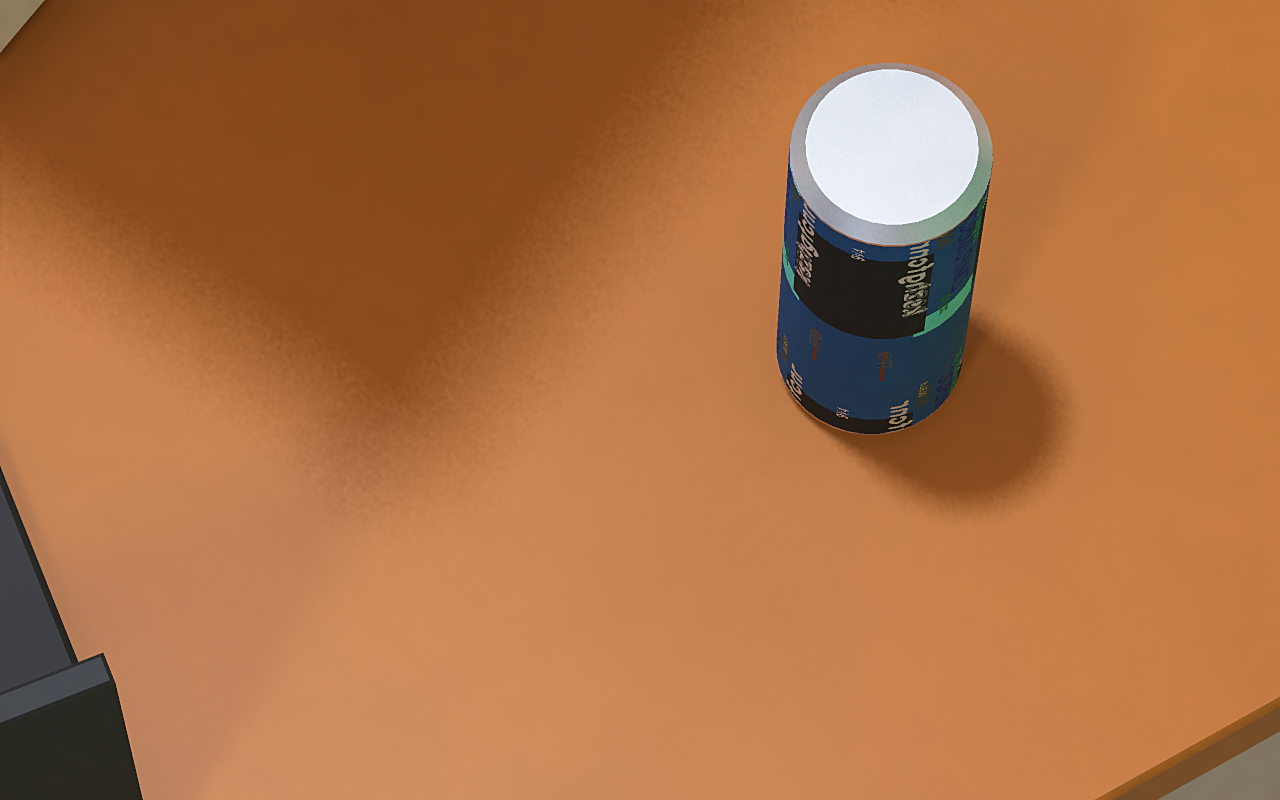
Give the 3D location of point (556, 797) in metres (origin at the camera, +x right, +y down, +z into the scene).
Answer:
(-0.023, 0.109, 1.337)

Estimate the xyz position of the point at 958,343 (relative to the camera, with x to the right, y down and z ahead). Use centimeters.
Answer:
(8.8, -1.6, 134.9)

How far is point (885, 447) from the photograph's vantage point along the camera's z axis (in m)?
1.378

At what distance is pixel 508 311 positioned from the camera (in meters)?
1.395

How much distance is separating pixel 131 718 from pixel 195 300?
0.127 meters

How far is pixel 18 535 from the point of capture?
1355mm

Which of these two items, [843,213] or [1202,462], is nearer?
[843,213]

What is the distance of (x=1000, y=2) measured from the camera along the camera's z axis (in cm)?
143.5

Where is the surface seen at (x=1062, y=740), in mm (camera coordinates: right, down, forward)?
(116, 94, 1344)

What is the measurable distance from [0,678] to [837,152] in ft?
0.907

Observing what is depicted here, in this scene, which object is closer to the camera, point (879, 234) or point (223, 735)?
point (879, 234)

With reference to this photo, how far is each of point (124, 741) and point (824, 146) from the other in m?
0.242

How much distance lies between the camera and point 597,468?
137.6cm

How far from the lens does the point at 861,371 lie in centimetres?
133.5

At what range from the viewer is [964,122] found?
1269 millimetres

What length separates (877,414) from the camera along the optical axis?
1362 mm

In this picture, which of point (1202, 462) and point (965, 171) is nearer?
point (965, 171)

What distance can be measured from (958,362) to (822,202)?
0.391ft

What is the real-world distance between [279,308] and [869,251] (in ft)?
0.685

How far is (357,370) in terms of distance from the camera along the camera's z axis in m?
1.388
